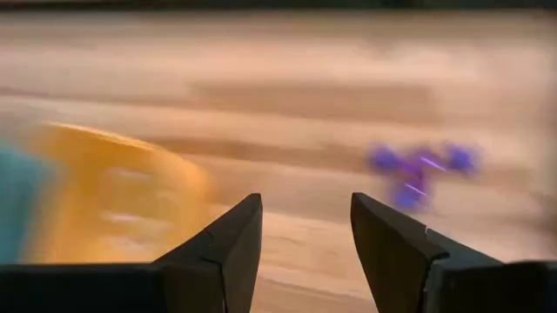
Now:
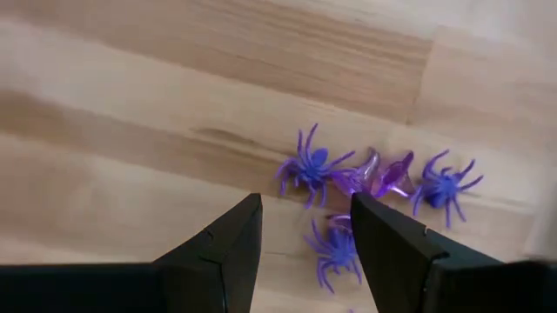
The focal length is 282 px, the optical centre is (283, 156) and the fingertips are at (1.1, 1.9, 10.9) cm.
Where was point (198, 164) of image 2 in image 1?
[323, 162]
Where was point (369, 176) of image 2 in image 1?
[418, 160]
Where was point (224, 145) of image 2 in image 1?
[334, 151]
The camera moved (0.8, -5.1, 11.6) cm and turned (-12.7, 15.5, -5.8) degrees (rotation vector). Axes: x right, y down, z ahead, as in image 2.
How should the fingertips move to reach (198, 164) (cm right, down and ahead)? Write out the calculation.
Same point in image 1: (323, 162)
Lens distortion: small
Without the rotation = (323, 162) rotated by (12.7, -15.5, 5.8) degrees = (249, 99)
Parallax in y = 99 - 164 = -65 px
Pixels from centre = 99 - 156 = -57 px
Depth = (focal length * move down - pixels from centre * move ahead) / parallax = (282 * (-5.1) - (-57) * 11.6) / (-65) = (-1438.2 - (-661.2)) / (-65) = -777 / (-65) = 12.0 cm
Right of the camera = (x - centre x) * depth / focal length = (198 - 283) * 12.0 / 282 = -3.6 cm
Down from the camera = (y - centre y) * depth / focal length = (164 - 156) * 12.0 / 282 = 0.3 cm
Offset = (right, down, depth) - fingertips = (-3.6, 0.3, 12.0) - (1.1, 1.9, 10.9) = (-4.7, -1.6, 1.1) cm
Between the fingers? no
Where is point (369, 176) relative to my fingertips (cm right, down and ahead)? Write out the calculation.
Same point in image 1: (418, 160)
Lens distortion: small
Without the rotation = (418, 160) rotated by (12.7, -15.5, 5.8) degrees = (336, 108)
Parallax in y = 108 - 176 = -68 px
Pixels from centre = 108 - 156 = -48 px
Depth = (focal length * move down - pixels from centre * move ahead) / parallax = (282 * (-5.1) - (-48) * 11.6) / (-68) = (-1438.2 - (-556.8)) / (-68) = -881.4 / (-68) = 13.0 cm
Right of the camera = (x - centre x) * depth / focal length = (369 - 283) * 13.0 / 282 = 4.0 cm
Down from the camera = (y - centre y) * depth / focal length = (176 - 156) * 13.0 / 282 = 0.9 cm
Offset = (right, down, depth) - fingertips = (4.0, 0.9, 13.0) - (1.1, 1.9, 10.9) = (2.9, -1.0, 2.1) cm
Between the fingers? no
